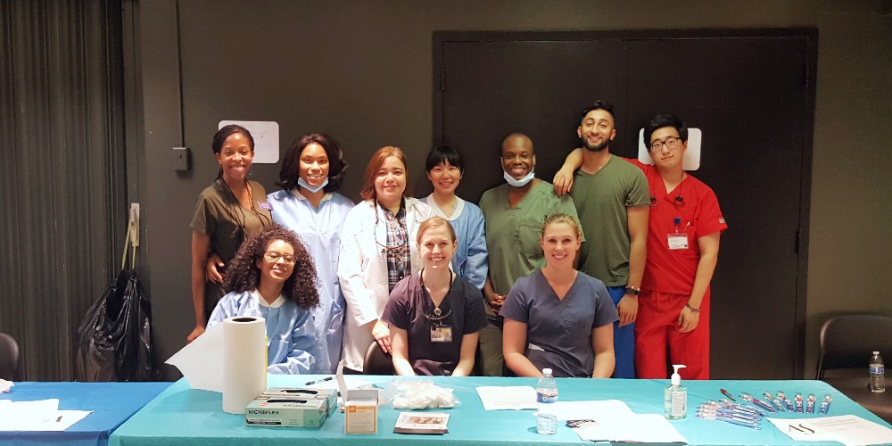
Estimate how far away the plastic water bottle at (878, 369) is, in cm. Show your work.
Endpoints: (877, 350), (877, 393)
True size ≈ 20.3 cm
Size in pixels = 393 - 350 = 43 px
Focal length ≈ 650 px
Distance from the camera = focal length · true size / size in pixels = 650 · 20.3 / 43 = 306.9 cm
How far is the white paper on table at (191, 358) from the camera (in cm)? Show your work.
Endpoints: (220, 322), (220, 392)
True size ≈ 23.1 cm
Size in pixels = 392 - 322 = 70 px
Distance from the camera = focal length · true size / size in pixels = 650 · 23.1 / 70 = 214.5 cm
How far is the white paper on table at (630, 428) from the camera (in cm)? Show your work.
Endpoints: (574, 429), (678, 431)
True size ≈ 29.5 cm
Size in pixels = √((678 - 574)² + (431 - 429)²) = 104 px
Distance from the camera = focal length · true size / size in pixels = 650 · 29.5 / 104 = 184.4 cm
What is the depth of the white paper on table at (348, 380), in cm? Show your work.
Endpoints: (306, 385), (374, 383)
True size ≈ 23.1 cm
Size in pixels = √((374 - 306)² + (385 - 383)²) = 68 px
Distance from the camera = focal length · true size / size in pixels = 650 · 23.1 / 68 = 220.8 cm
